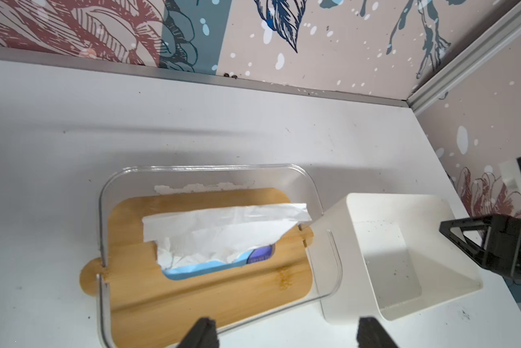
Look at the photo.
How close are the fingertips to the white tissue sheet at (x=201, y=235), distance-wise in inches? Round it. 5 in.
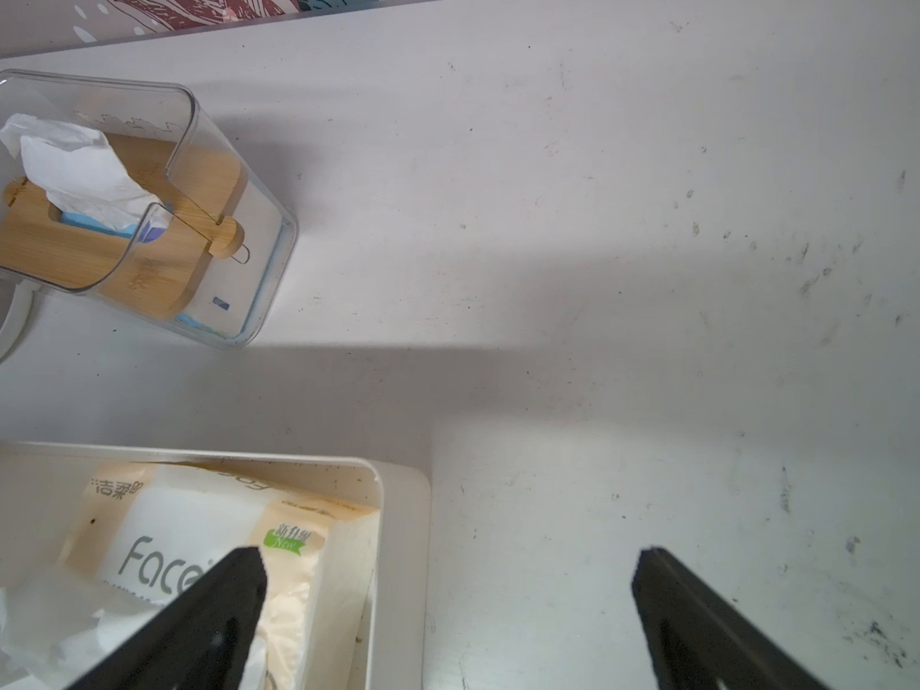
How close are the fingertips to the tissue paper at (x=70, y=161), distance-wise in inches? Round it. 10 in.
